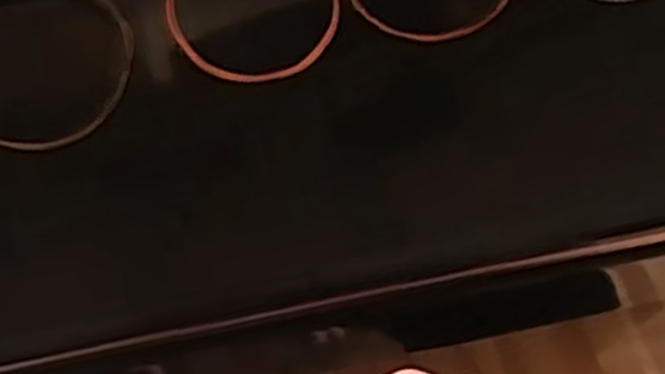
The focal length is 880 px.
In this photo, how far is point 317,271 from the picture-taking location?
5.059ft

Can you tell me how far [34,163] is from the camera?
1825 millimetres

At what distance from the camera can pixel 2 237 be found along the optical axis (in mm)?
1870

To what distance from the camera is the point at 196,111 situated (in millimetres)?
1446

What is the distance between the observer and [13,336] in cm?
188.1

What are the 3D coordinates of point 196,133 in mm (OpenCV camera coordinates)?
(-229, -91, 1459)

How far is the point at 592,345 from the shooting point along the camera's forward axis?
1.134 m

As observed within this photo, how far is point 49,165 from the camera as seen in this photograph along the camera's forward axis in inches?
72.48

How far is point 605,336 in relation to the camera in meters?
1.137

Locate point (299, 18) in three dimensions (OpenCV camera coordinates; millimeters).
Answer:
(-39, -192, 1004)

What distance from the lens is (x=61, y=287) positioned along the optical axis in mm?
1802
